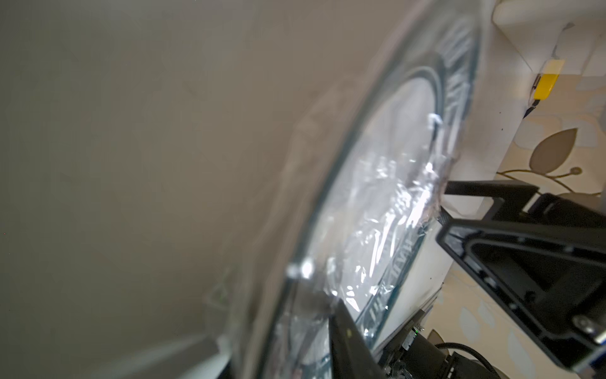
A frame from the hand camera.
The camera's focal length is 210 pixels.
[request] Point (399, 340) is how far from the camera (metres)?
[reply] It's 0.354 m away.
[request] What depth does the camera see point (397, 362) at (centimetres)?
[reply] The depth is 36.6 cm.
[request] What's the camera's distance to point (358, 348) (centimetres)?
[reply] I'd say 6.5 cm.
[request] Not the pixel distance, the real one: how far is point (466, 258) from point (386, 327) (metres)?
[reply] Looks like 0.203 m.
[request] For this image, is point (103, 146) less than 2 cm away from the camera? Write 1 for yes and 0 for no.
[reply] 0
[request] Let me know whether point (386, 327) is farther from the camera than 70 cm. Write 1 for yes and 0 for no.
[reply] 0
